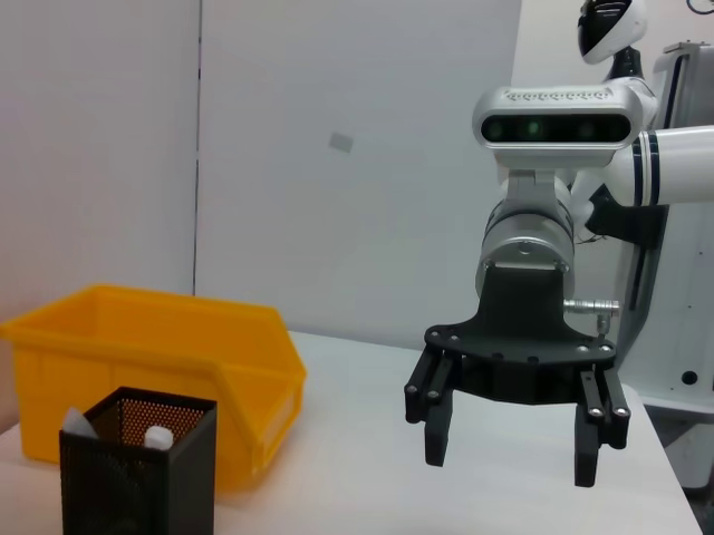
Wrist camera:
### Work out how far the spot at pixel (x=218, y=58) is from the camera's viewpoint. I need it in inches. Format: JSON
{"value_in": 34.8}

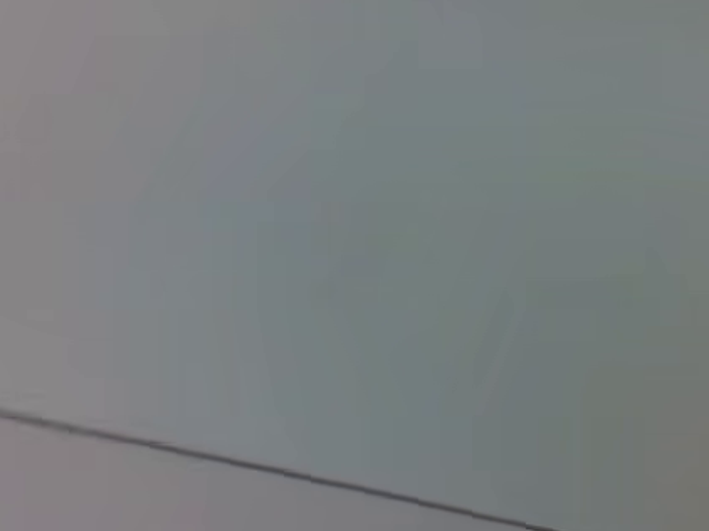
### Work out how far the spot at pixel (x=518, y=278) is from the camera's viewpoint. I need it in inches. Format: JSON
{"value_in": 18.0}

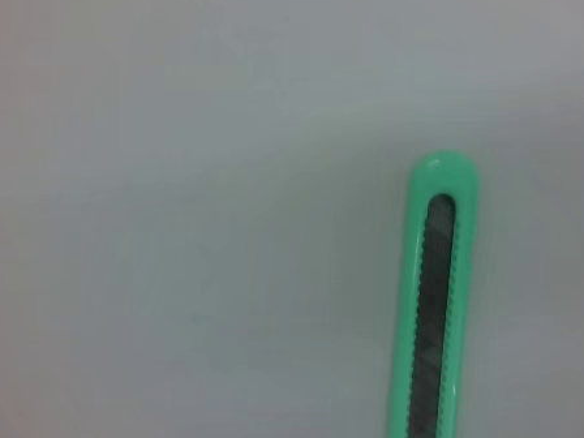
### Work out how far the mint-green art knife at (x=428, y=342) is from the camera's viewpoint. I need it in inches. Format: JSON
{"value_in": 7.6}

